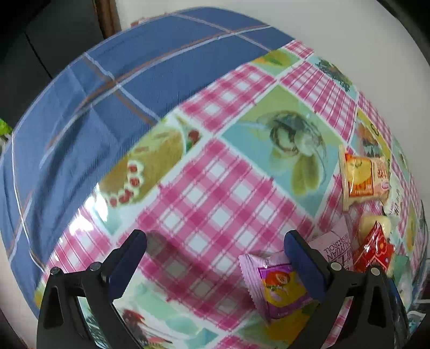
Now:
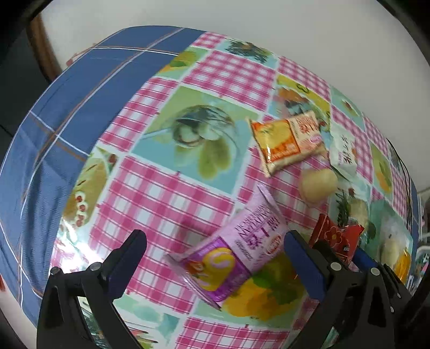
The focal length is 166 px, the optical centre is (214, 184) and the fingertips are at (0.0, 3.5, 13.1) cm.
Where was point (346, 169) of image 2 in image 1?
[392, 220]
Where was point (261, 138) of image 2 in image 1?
[350, 171]
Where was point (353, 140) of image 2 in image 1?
[402, 193]
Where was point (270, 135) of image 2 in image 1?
[358, 170]
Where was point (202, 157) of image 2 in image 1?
[295, 169]
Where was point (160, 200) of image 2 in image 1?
[245, 204]
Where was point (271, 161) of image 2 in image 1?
[353, 196]
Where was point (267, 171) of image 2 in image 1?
[347, 205]
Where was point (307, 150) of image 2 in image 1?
[377, 194]
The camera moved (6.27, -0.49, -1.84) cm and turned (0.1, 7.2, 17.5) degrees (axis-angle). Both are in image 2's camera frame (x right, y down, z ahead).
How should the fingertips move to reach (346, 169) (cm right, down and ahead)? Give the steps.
Same point in image 1: (392, 220)
Lens distortion: too large to triangulate
Depth ≈ 17.8 cm
Right of the camera ≈ 18.7 cm
Down from the camera ≈ -2.2 cm
Offset = (right, down, depth) - fingertips = (18.7, -2.2, 17.8) - (0.0, 3.5, 13.1) = (18.7, -5.7, 4.7) cm
Between the fingers? no
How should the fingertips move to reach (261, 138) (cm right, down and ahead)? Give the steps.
Same point in image 1: (350, 171)
Lens distortion: too large to triangulate
Depth ≈ 15.8 cm
Right of the camera ≈ 4.8 cm
Down from the camera ≈ -4.6 cm
Offset = (right, down, depth) - fingertips = (4.8, -4.6, 15.8) - (0.0, 3.5, 13.1) = (4.8, -8.1, 2.7) cm
Between the fingers? no
